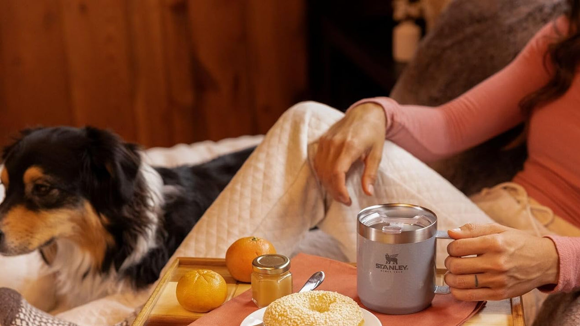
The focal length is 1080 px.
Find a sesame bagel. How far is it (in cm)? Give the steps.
Location: (313, 322)
Endpoints: (263, 322), (363, 321)
Apparent span = sqrt((363 - 263)^2 + (322 - 321)^2) = 100 px
Physical span: about 10.5 cm
Distance = focal length * physical span / apparent span = 1080 * 10.5 / 100 = 113.4 cm
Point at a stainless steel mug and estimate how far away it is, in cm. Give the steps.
Location: (398, 257)
Endpoints: (397, 203), (398, 314)
Apparent span = sqrt((398 - 397)^2 + (314 - 203)^2) = 111 px
Physical span: about 12.3 cm
Distance = focal length * physical span / apparent span = 1080 * 12.3 / 111 = 119.7 cm
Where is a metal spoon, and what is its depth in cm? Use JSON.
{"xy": [305, 287], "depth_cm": 125.9}
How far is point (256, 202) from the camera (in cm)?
152.5
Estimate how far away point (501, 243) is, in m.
1.24
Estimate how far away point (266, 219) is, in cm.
152.6
